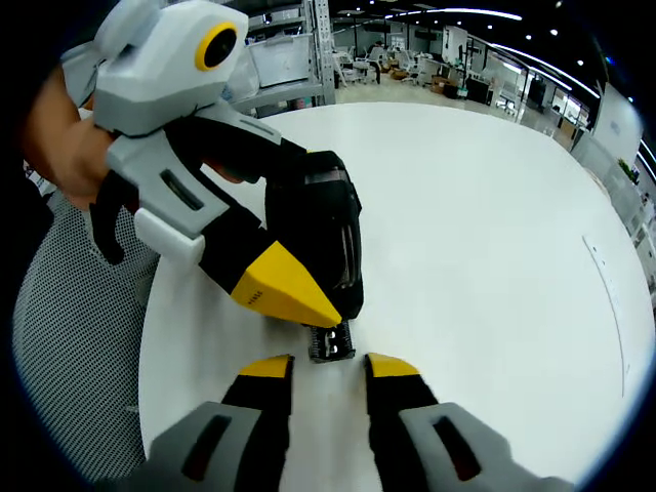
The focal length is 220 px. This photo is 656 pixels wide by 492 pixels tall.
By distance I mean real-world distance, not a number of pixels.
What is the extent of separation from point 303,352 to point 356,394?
1.70 inches

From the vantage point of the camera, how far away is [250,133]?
0.119 metres

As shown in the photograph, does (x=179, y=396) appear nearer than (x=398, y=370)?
No

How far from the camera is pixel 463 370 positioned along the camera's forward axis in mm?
110

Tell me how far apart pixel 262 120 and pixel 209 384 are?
46.0 cm

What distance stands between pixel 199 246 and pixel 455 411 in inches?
4.26

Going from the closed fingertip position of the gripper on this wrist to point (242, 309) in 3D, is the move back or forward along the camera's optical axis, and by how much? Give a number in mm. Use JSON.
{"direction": "forward", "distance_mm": 23}

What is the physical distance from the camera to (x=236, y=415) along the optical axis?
0.169ft

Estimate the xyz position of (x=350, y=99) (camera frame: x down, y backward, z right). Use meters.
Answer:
(-2.269, -2.610, 0.270)

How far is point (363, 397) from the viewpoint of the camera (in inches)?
4.31

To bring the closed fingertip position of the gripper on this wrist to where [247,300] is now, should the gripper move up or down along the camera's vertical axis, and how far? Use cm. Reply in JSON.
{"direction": "up", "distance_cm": 4.2}

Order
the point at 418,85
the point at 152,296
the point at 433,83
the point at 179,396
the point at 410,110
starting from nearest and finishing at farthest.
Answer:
the point at 179,396 → the point at 152,296 → the point at 410,110 → the point at 433,83 → the point at 418,85

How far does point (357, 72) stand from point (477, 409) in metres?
4.840

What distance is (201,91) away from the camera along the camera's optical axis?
8.0cm

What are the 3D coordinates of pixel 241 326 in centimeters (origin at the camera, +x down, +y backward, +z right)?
(5.2, -14.0, -6.5)

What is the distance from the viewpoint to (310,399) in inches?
4.35

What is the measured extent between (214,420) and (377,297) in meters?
0.125

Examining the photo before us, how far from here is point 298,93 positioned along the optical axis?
717mm

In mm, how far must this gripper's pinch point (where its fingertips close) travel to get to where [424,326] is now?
61

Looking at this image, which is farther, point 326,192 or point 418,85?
point 418,85

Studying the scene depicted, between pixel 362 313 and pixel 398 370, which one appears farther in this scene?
pixel 362 313

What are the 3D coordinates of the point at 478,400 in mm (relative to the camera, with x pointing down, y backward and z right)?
(99, -95, 98)

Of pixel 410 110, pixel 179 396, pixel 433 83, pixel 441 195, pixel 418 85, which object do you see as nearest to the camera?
pixel 179 396

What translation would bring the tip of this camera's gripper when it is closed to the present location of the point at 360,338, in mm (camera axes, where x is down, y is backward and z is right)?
(-7, -6, 14)

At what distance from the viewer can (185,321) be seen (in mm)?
142

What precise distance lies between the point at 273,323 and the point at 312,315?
0.208ft

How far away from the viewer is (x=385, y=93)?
9.274 feet
